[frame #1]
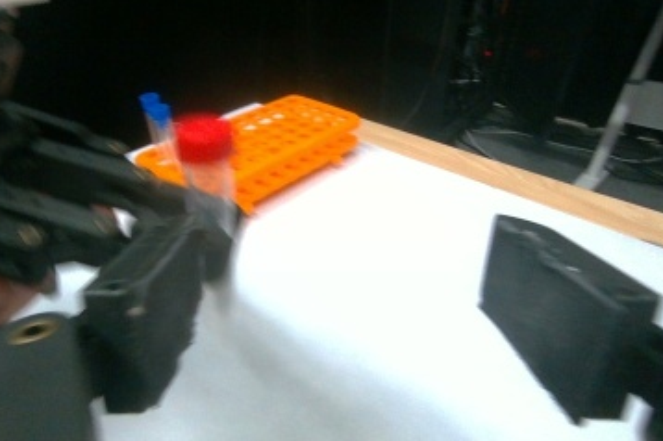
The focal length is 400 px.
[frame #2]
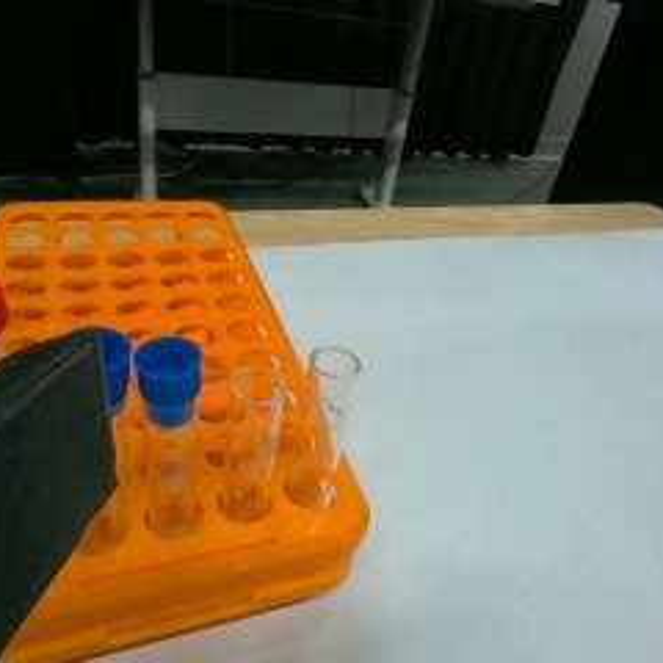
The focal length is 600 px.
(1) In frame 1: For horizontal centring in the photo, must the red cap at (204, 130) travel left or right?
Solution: Right
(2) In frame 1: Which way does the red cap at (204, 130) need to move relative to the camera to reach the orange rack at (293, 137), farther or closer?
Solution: Farther
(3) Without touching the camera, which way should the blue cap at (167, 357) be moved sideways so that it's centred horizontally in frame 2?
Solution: Right
